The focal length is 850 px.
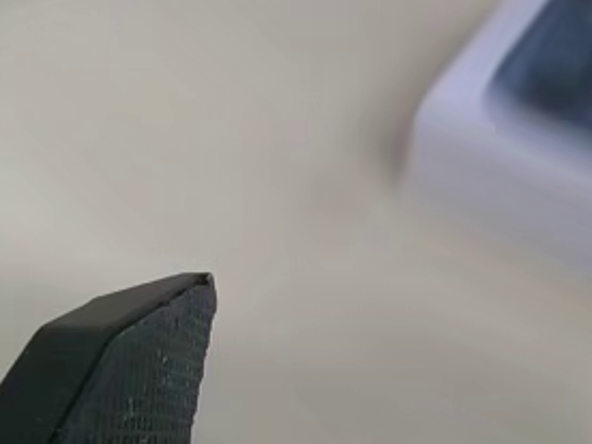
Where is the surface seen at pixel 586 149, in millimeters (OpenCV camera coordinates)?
(64, -16, 178)

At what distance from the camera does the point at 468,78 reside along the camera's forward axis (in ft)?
0.631

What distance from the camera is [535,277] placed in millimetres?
182

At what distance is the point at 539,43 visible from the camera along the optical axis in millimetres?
205

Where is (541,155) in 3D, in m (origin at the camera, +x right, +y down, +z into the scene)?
(0.053, -0.014, 0.176)

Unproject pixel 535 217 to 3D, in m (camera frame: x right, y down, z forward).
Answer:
(0.054, -0.001, 0.184)

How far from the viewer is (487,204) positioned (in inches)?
7.47

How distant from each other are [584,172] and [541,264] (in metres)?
0.024

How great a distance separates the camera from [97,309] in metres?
0.087

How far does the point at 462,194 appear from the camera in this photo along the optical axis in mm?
191

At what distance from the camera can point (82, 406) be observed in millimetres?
70

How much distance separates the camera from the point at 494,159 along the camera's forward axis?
18.1cm

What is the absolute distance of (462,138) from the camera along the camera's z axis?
7.16 inches
